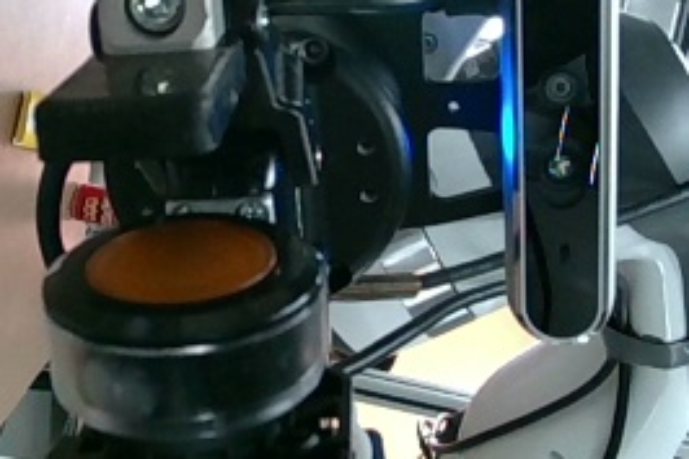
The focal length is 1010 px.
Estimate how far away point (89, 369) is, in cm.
13.3
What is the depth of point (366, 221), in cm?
27.7
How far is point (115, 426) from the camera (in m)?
0.135
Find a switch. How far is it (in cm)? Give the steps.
Position in the image: (187, 341)
Edge pixels: (52, 349), (326, 310)
Size in the image = √((326 - 52)² + (349 - 310)²) = 277 px
Physical size ≈ 3.8 cm
Distance = focal length · physical size / size in the image = 1010 · 3.8 / 277 = 13.9 cm
